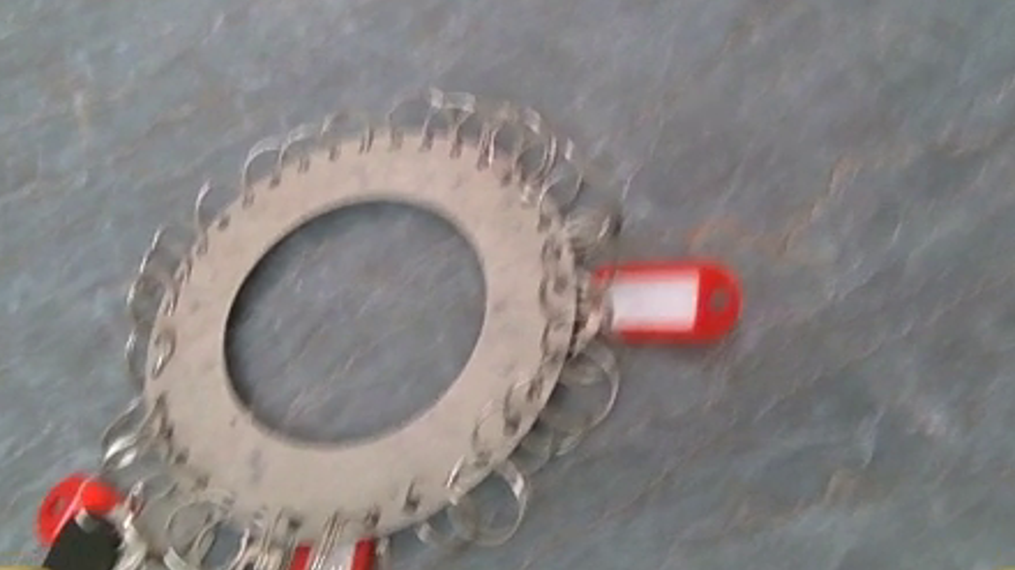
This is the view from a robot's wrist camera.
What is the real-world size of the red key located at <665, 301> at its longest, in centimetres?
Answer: 3.7 cm
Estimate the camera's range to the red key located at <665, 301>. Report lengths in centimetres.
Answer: 25.0 cm
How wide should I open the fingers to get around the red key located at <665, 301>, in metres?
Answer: 0.023 m
